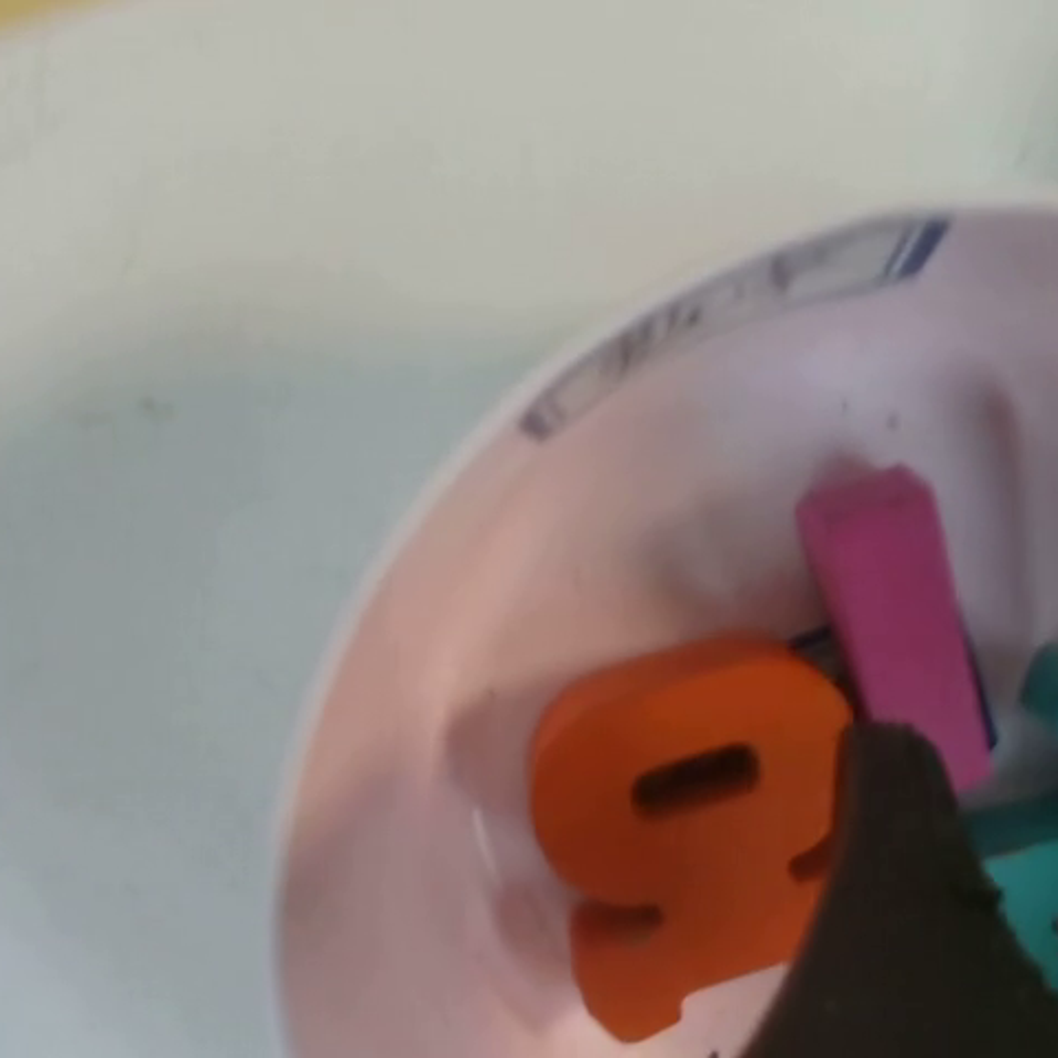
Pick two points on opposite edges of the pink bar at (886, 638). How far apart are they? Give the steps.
Physical span ≈ 1.4 cm
Opposite edges: (842, 651), (961, 619)
Span in the image = √((961 - 842)² + (651 - 619)²) = 123 px
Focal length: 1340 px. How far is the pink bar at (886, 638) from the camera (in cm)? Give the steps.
Distance = focal length · physical span / span in the image = 1340 · 1.4 / 123 = 15.3 cm
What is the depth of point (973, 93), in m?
0.153
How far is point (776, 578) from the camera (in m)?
0.159
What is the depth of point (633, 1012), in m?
0.154
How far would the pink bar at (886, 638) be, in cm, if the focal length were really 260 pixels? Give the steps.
Distance = focal length · physical span / span in the image = 260 · 1.4 / 123 = 3.0 cm
